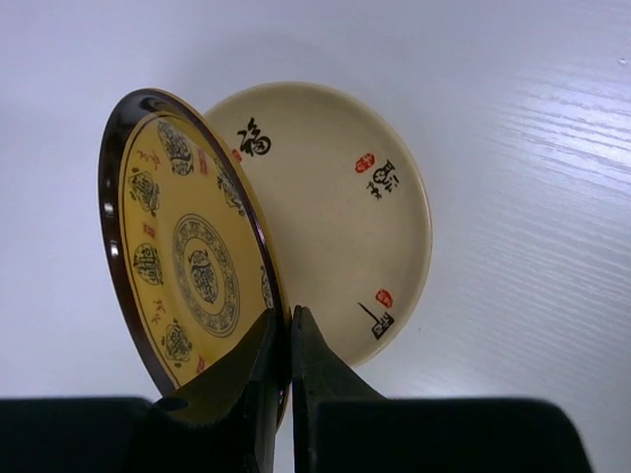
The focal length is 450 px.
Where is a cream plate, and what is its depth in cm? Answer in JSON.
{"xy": [332, 174], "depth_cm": 22.5}
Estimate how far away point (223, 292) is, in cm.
18.6
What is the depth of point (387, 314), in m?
0.22
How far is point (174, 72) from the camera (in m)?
0.26
